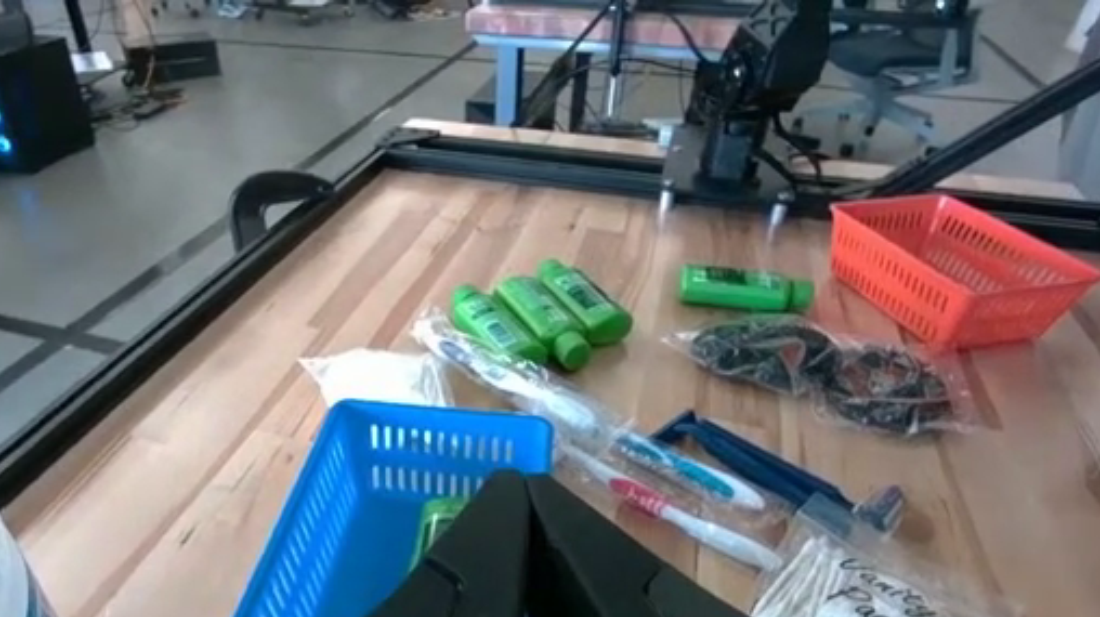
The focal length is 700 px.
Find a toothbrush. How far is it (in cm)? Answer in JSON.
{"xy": [644, 499], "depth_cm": 38.1}
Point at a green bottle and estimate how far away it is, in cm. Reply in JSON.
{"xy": [607, 323], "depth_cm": 49.6}
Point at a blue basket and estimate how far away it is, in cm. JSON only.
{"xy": [399, 455], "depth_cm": 37.2}
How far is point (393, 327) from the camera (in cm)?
53.7
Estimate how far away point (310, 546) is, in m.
0.323
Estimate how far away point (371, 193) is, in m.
0.754
